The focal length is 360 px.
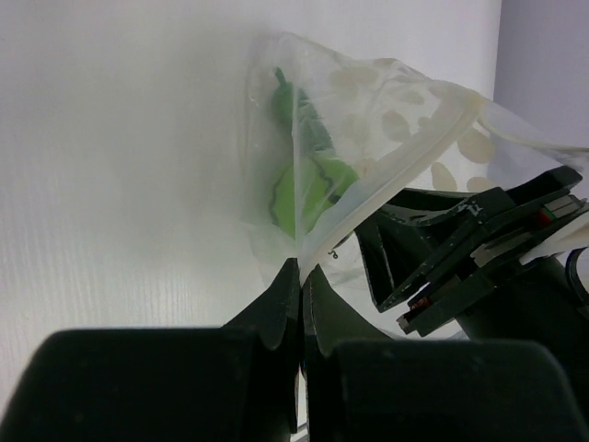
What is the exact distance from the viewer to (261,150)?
0.315 metres

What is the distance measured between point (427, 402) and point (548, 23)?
742mm

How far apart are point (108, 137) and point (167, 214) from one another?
0.066 metres

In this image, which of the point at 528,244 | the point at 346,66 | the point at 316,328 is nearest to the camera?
the point at 316,328

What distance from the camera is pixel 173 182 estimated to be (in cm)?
26.9

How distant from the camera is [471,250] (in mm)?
154

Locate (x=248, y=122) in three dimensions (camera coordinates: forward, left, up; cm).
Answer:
(30.3, 4.3, 8.3)

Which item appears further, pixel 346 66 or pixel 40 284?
pixel 346 66

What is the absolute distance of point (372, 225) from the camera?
0.221 m

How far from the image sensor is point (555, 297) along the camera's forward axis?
0.154 metres

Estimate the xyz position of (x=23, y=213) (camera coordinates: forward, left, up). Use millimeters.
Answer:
(213, 165, 5)

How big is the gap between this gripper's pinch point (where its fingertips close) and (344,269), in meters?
0.262

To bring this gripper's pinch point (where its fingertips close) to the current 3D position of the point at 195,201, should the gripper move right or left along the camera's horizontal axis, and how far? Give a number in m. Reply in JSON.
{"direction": "left", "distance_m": 0.082}

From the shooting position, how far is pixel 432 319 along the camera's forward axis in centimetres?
18.0

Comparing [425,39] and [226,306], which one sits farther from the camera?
[425,39]

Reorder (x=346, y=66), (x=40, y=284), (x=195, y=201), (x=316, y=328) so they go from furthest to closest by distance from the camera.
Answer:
(x=346, y=66), (x=195, y=201), (x=40, y=284), (x=316, y=328)

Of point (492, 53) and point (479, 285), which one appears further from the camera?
point (492, 53)

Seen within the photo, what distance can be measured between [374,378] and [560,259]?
178mm

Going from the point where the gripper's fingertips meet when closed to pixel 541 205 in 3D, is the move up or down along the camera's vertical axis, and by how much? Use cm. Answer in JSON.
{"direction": "up", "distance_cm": 2.6}

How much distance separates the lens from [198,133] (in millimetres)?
276

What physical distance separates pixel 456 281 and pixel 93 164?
0.228 meters

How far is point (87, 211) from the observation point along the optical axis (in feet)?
0.771

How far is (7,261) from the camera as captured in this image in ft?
0.693

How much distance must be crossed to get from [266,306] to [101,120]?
0.671ft

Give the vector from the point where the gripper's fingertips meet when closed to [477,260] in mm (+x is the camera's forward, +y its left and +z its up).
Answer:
(4, -75, 3)

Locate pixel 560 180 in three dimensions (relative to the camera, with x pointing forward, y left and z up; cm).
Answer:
(16.8, -12.3, 2.0)

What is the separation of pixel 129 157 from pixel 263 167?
11.2cm
